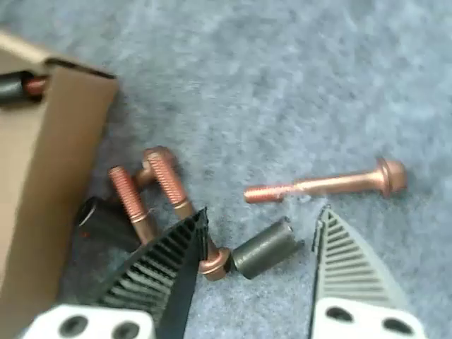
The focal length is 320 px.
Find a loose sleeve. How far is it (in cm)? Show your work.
Pixel: (268, 248)
Endpoints: (235, 270), (293, 231)
Size in pixels = sqrt((293 - 235)**2 + (270 - 231)**2) = 70 px
Actual size ~ 3.5 cm
Distance from the camera = focal length * actual size / size in pixels = 320 * 3.5 / 70 = 16.0 cm
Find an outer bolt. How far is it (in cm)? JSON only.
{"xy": [128, 198], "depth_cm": 16.5}
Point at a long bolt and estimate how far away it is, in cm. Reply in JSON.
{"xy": [325, 185], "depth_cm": 15.8}
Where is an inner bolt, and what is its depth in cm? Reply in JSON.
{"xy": [173, 191], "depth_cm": 15.8}
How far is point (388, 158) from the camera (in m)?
0.15
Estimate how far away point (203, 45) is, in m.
0.17
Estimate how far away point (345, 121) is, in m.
0.16
